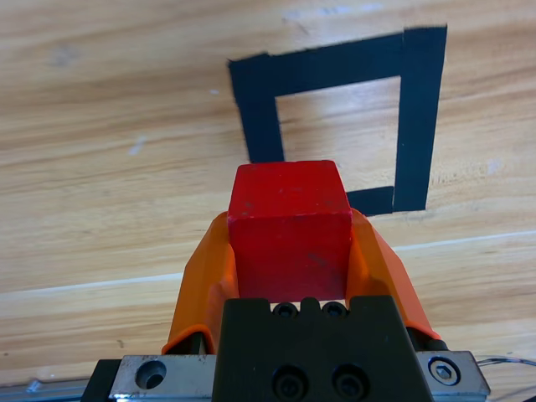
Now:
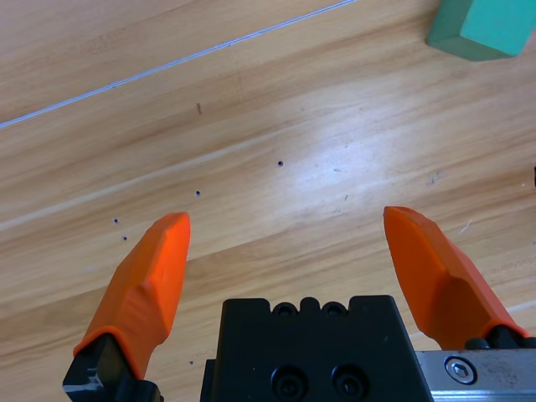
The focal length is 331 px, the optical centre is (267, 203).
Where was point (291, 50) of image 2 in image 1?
out of view
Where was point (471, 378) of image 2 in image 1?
on the gripper
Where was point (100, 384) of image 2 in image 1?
on the gripper
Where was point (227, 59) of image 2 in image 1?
out of view
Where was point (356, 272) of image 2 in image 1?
out of view
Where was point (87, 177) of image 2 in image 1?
out of view
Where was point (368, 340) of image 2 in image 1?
on the gripper
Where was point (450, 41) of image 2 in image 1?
out of view
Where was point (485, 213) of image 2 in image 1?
[162, 129]
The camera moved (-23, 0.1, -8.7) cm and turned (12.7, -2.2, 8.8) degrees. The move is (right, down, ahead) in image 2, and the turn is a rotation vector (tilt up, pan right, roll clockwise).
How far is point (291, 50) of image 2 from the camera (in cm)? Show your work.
In image 1: out of view, so can't triangulate
Estimated depth: about 22.3 cm
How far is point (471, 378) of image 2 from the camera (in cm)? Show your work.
In image 1: it moves with the camera, so can't triangulate
Estimated depth: about 6.6 cm
